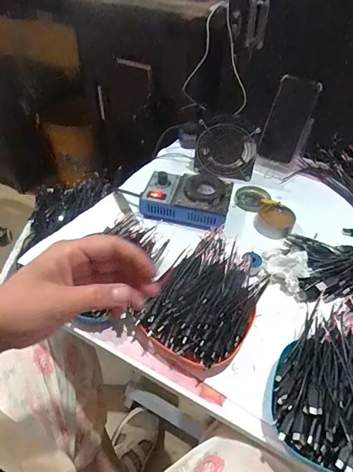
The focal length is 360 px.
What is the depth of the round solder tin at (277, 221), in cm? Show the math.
Edge pixels: (253, 221), (295, 221)
Physical size across the line of sight ≈ 7.3 cm
Size in pixels = 295 - 253 = 42 px
Depth = focal length · physical size / size in pixels = 360 · 7.3 / 42 = 62.6 cm
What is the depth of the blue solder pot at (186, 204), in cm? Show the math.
Edge pixels: (140, 194), (228, 211)
Physical size across the line of sight ≈ 15.8 cm
Size in pixels = √((228 - 140)² + (211 - 194)²) = 90 px
Depth = focal length · physical size / size in pixels = 360 · 15.8 / 90 = 63.2 cm
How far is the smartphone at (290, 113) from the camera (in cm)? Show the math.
Edge pixels: (304, 79), (274, 162)
Physical size across the line of sight ≈ 18.2 cm
Size in pixels = √((304 - 274)² + (162 - 79)²) = 88 px
Depth = focal length · physical size / size in pixels = 360 · 18.2 / 88 = 74.5 cm
